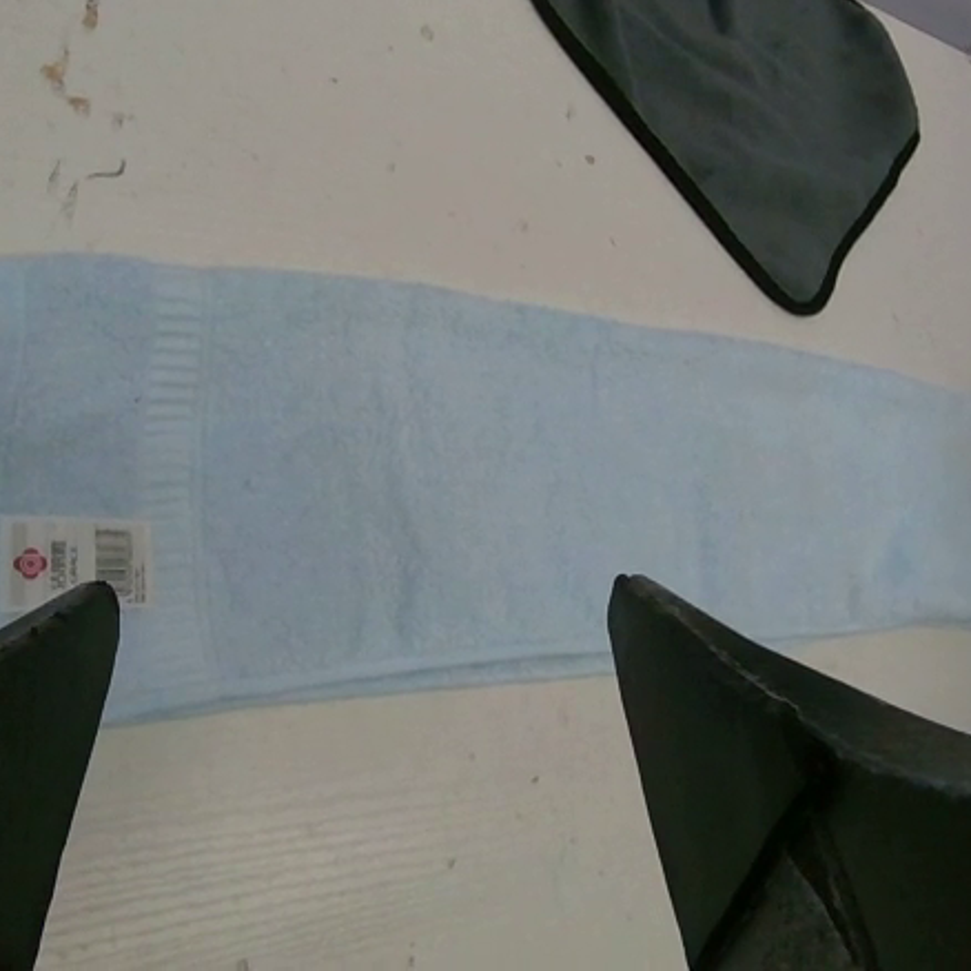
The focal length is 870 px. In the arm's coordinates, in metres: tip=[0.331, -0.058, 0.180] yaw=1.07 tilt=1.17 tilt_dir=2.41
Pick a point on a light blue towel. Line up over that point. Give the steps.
Light blue towel: pixel (395, 484)
Going straight down, the gripper lands at: (140, 634)
Offset right in the image ≈ 0.097 m
Offset up in the image ≈ 0.062 m
Image right, in the arm's axes = (cos(yaw), sin(yaw)) = (cos(1.07), sin(1.07)) = (0.480, 0.877)
Image up, in the arm's axes = (-sin(yaw), cos(yaw)) = (-0.877, 0.480)
Move = offset right · image right + offset up · image up = 0.097 · (0.480, 0.877) + 0.062 · (-0.877, 0.480) = (-0.008, 0.115) m
New position = tip + move = (0.331, -0.058) + (-0.008, 0.115) = (0.323, 0.057) m
Distance to move = √((-0.008)² + 0.115²) = 0.115 m
Lined up to begin with (within 0.02 m)? 0.115 ≥ 0.02, so no
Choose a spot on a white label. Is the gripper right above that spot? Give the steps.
White label: pixel (52, 555)
Going straight down, the gripper lands at: (140, 634)
Offset right in the image ≈ -0.030 m
Offset up in the image ≈ 0.024 m
Image right, in the arm's axes = (cos(yaw), sin(yaw)) = (cos(1.07), sin(1.07)) = (0.480, 0.877)
Image up, in the arm's axes = (-sin(yaw), cos(yaw)) = (-0.877, 0.480)
Move = offset right · image right + offset up · image up = -0.030 · (0.480, 0.877) + 0.024 · (-0.877, 0.480) = (-0.035, -0.015) m
New position = tip + move = (0.331, -0.058) + (-0.035, -0.015) = (0.296, -0.073) m
Distance to move = √((-0.035)² + (-0.015)²) = 0.038 m
Lined up (within 0.02 m)? 0.038 ≥ 0.02, so no
